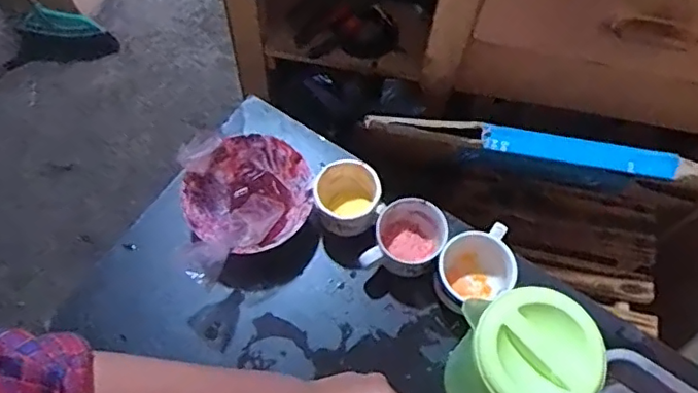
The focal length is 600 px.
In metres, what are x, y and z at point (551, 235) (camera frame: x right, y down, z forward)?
(0.314, 0.060, 0.930)

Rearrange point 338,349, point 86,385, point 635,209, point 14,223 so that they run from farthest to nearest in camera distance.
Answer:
point 14,223, point 635,209, point 338,349, point 86,385

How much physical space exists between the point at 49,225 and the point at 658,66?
4.997 ft

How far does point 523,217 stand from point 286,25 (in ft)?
1.577

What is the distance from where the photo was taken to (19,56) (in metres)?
1.830

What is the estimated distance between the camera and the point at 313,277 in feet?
2.418

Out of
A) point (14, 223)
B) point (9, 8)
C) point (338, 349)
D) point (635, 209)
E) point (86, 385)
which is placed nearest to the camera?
point (86, 385)

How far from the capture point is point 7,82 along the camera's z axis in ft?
5.967

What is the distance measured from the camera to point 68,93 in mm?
1812

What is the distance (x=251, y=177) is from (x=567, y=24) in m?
0.436

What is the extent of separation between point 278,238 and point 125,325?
0.690 feet

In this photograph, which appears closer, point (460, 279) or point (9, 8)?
point (460, 279)

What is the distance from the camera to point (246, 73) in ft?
3.103

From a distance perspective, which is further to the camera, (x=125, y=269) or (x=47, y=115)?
(x=47, y=115)

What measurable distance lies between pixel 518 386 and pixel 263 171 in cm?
41.5

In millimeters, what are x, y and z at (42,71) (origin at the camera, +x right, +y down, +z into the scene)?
(-939, -383, 1838)

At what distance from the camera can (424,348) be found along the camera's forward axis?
2.309 ft

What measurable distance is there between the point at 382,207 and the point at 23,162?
4.736ft

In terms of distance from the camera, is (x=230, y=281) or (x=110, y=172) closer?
(x=230, y=281)

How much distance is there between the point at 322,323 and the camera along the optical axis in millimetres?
718

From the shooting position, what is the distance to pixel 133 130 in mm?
1740

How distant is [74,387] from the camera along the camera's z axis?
0.414 m

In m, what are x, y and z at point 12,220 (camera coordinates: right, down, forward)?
(-0.932, 0.067, 1.663)
